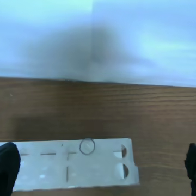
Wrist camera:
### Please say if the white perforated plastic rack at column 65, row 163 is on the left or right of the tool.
left

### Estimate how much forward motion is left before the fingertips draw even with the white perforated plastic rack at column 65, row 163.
7.0 cm

